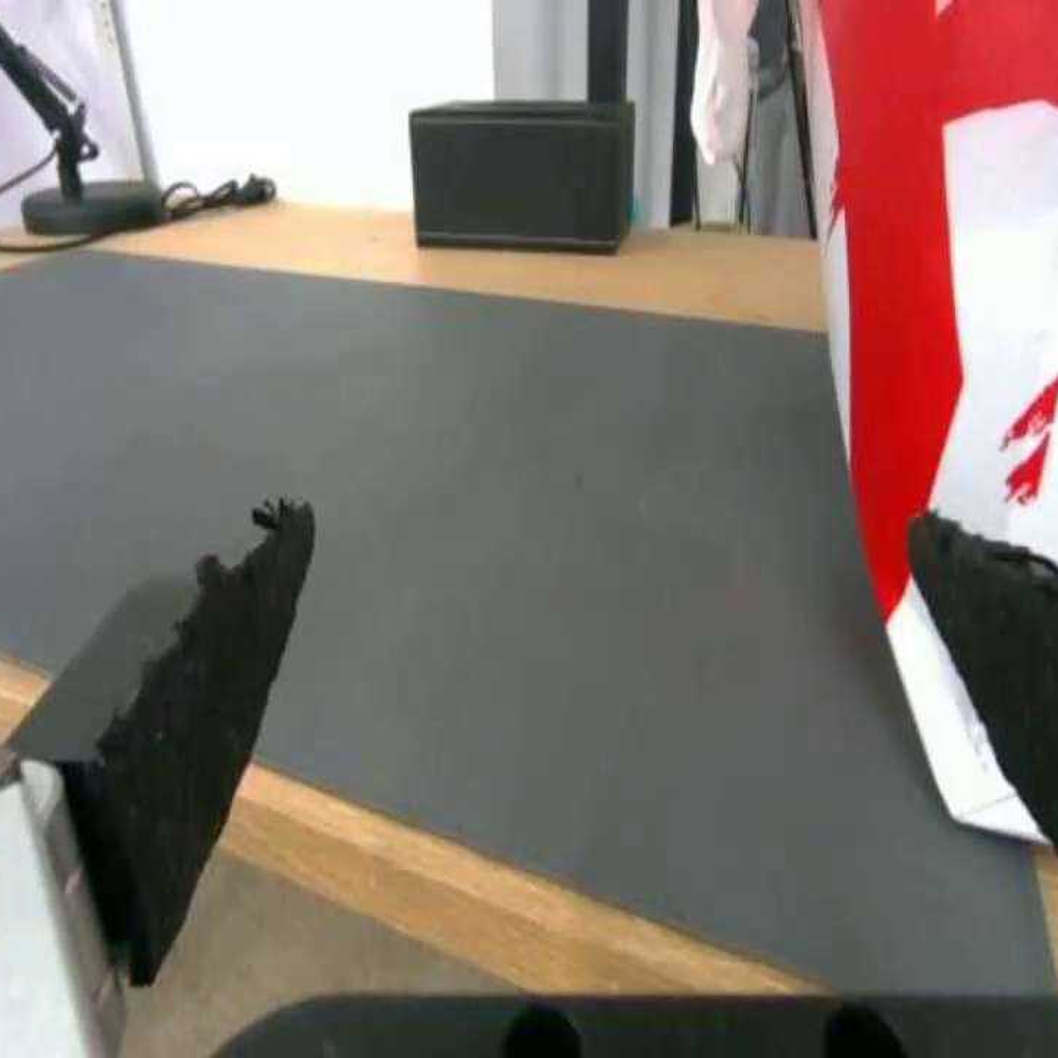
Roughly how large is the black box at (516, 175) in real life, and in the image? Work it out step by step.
Real size ~ 21.0 cm
Edges: (413, 174), (632, 178)
Size in pixels = sqrt((632 - 413)**2 + (178 - 174)**2) = 219 px
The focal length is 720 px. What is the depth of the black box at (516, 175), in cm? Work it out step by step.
Distance = focal length * real size / size in pixels = 720 * 21.0 / 219 = 69.0 cm
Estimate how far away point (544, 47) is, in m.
0.91
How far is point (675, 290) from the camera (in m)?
0.62
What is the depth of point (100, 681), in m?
0.08
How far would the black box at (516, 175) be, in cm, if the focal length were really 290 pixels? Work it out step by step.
Distance = focal length * real size / size in pixels = 290 * 21.0 / 219 = 27.8 cm
